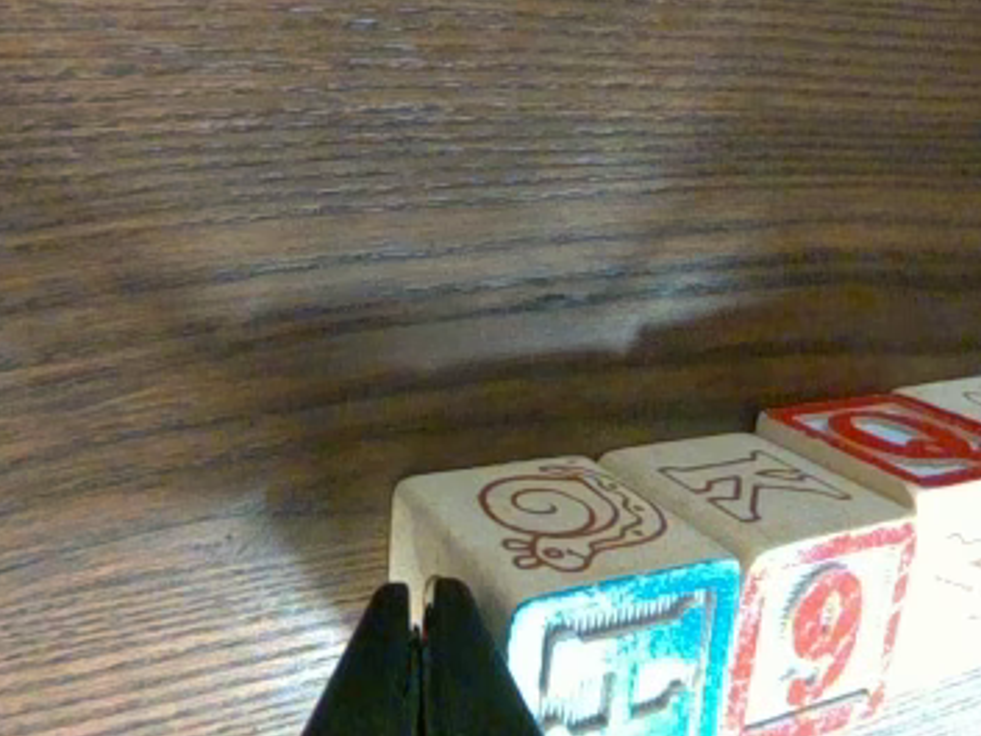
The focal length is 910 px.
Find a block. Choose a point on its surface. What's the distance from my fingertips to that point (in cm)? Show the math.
Where the fingertips would meet: at (422, 629), depth: about 9.5 cm
Block: at (821, 540), depth: about 10.4 cm
Ahead = object depth - fingertip depth = 10.4 - 9.5 = 0.9 cm
Right of the fingertips: about 4.6 cm
Down from the fingertips: about -0.7 cm
Distance = sqrt(ahead^2 + right^2 + down^2) = sqrt(0.9^2 + 4.6^2 + (-0.7)^2) = 4.7 cm
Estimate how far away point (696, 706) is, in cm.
10.1
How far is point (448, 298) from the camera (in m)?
0.11
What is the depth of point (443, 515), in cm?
10.6
